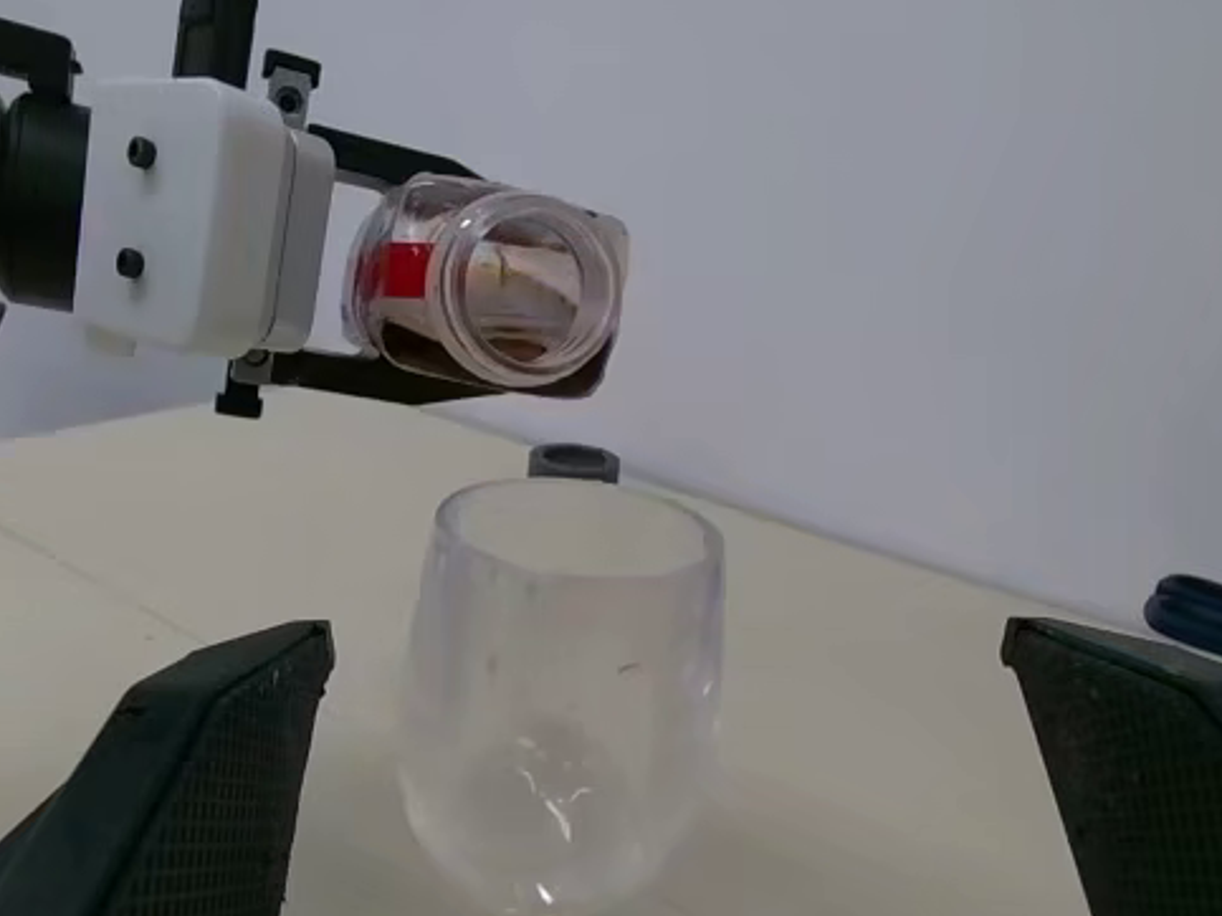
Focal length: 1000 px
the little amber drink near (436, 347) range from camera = 8.2 inches
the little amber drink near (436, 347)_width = 1.6 inches
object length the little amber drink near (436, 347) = 2.3 inches
